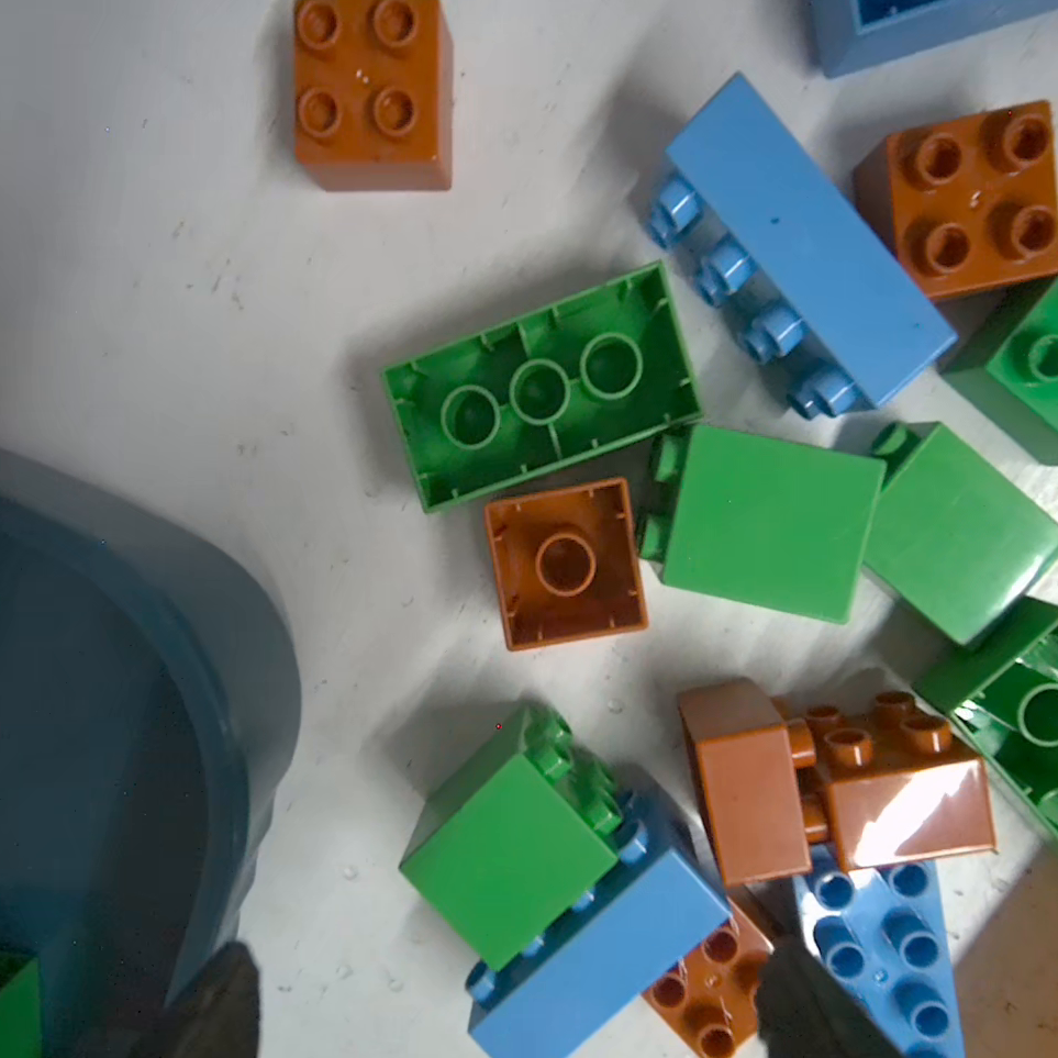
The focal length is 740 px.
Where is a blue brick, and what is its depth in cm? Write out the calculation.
Pixel: (597, 981)
Edge pixels: (470, 1034), (689, 842)
Size in the image = √((689 - 470)² + (1034 - 842)²) = 291 px
True size ≈ 6.6 cm
Depth = focal length × true size / size in the image = 740 × 6.6 / 291 = 16.8 cm
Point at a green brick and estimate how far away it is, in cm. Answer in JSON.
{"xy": [507, 844], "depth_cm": 16.4}
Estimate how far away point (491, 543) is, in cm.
16.3
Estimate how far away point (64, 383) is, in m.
0.192
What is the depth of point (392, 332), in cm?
18.3
